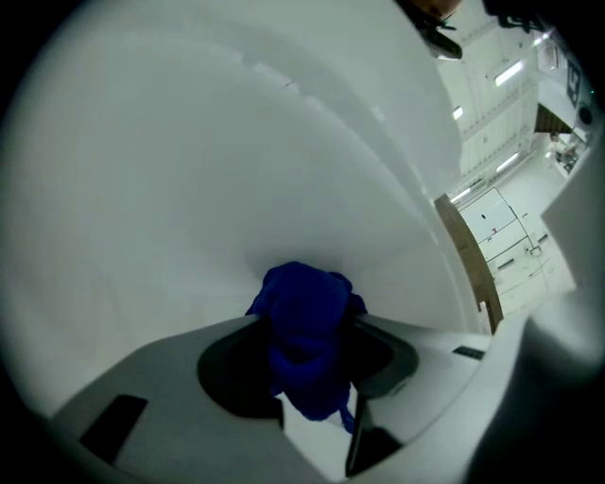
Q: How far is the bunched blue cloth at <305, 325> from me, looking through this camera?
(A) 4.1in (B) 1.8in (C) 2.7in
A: (C)
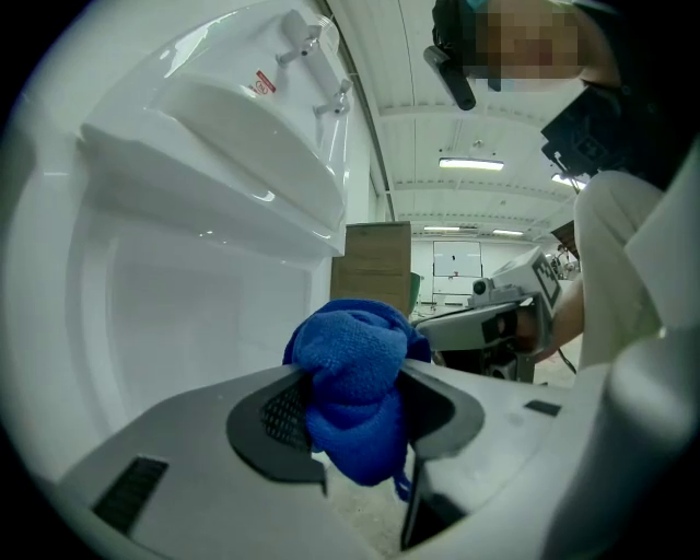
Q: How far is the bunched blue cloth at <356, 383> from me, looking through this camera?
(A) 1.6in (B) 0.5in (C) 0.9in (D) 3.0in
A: (D)
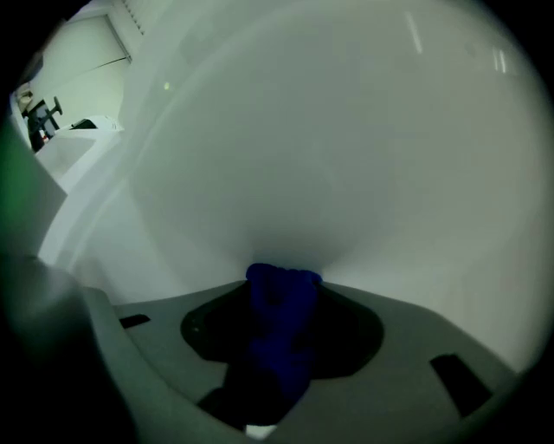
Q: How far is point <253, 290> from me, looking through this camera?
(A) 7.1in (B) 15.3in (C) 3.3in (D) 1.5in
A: (C)
